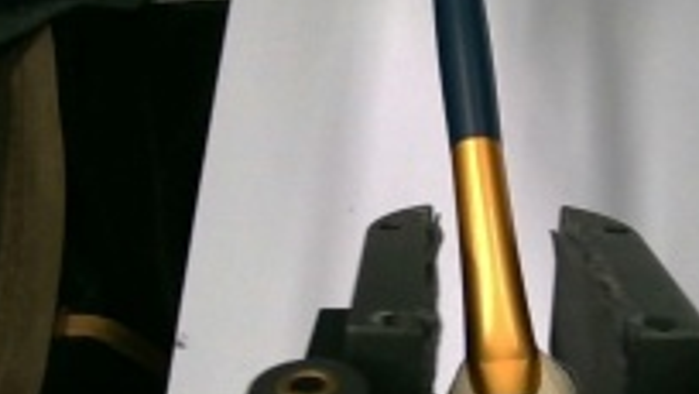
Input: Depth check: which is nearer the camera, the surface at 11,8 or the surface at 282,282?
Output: the surface at 282,282
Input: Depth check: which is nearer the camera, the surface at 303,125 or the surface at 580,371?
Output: the surface at 580,371
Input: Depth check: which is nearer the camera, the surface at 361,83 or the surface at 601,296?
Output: the surface at 601,296
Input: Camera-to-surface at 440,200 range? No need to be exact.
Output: about 21 centimetres
